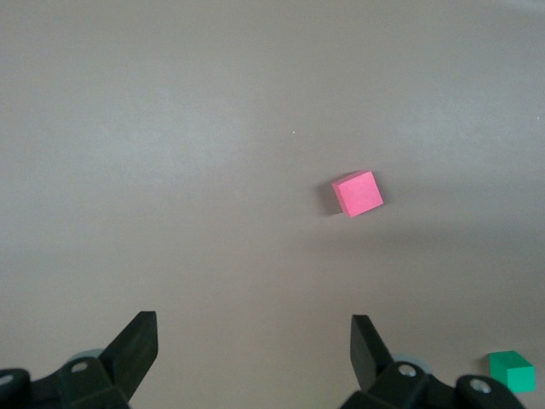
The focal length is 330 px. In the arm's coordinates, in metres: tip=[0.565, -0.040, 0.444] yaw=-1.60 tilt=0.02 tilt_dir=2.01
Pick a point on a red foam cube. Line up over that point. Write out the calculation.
Red foam cube: pixel (358, 192)
Spot straight below the gripper: (274, 218)
Error right in the picture ≈ 0.140 m
Error up in the picture ≈ 0.047 m
Picture right, in the arm's axes = (cos(yaw), sin(yaw)) = (cos(-1.60), sin(-1.60)) = (-0.029, -1.000)
Picture up, in the arm's axes = (-sin(yaw), cos(yaw)) = (1.000, -0.029)
Move = error right × picture right + error up × picture up = 0.140 × (-0.029, -1.000) + 0.047 × (1.000, -0.029) = (0.043, -0.141) m
Target = tip + move = (0.565, -0.040) + (0.043, -0.141) = (0.608, -0.181) m
Length of the move = √(0.043² + (-0.141)²) = 0.147 m
Lined up already (within 0.02 m)? 0.147 ≥ 0.02, so no
